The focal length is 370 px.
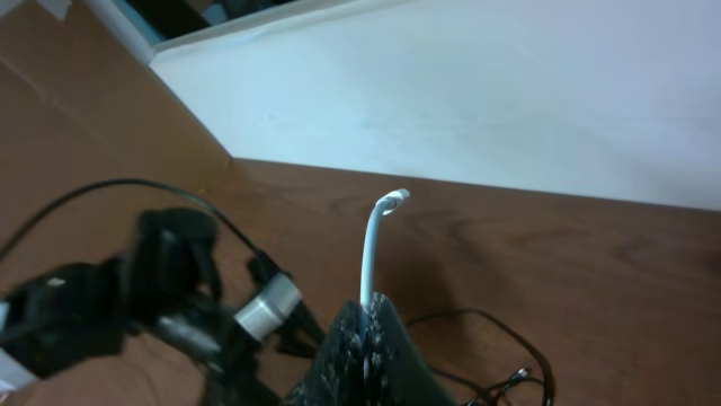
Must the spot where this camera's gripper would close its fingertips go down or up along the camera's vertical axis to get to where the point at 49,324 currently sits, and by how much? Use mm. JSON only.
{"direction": "down", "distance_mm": 58}

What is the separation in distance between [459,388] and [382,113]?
456 millimetres

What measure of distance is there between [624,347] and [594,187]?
236 mm

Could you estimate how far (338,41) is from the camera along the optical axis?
58.4cm

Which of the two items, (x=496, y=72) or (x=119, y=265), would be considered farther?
(x=496, y=72)

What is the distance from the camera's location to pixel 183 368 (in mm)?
716

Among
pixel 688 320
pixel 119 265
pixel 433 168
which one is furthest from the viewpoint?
pixel 433 168

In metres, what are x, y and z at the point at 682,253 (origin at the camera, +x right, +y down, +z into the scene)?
(0.424, 0.068, 0.471)

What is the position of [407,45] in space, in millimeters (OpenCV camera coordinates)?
(72, -224, 525)

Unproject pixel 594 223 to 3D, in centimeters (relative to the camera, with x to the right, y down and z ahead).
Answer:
(35.7, 3.4, 54.6)

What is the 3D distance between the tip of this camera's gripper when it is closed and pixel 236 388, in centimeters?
25.6

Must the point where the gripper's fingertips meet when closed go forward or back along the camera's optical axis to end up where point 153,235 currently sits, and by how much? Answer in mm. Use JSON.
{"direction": "forward", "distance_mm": 214}

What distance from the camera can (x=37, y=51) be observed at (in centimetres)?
79.8

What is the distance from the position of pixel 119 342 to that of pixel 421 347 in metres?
0.390

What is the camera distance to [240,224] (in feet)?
3.075

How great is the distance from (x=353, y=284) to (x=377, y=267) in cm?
5.5

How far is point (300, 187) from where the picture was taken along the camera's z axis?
36.62 inches

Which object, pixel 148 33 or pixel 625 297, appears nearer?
pixel 625 297

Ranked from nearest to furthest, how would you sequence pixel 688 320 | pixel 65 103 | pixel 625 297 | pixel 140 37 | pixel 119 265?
pixel 119 265, pixel 688 320, pixel 625 297, pixel 65 103, pixel 140 37

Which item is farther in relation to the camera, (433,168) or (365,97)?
(433,168)

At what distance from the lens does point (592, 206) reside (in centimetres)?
56.4

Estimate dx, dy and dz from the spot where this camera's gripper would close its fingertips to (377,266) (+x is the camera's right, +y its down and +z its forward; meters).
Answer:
(0.038, 0.085, 0.576)

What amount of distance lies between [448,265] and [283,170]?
57.5cm

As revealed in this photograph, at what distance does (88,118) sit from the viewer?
88.8 cm

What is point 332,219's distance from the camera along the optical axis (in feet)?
2.635

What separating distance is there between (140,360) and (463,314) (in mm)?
693

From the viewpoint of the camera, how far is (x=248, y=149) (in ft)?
3.559
